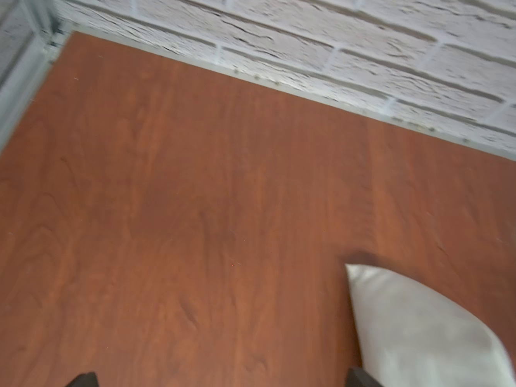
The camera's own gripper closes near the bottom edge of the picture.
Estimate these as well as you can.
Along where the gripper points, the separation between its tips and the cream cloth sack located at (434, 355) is 0.109 m.
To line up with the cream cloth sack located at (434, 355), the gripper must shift right.
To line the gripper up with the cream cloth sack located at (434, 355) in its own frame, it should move 0.201 m right and 0.121 m down.
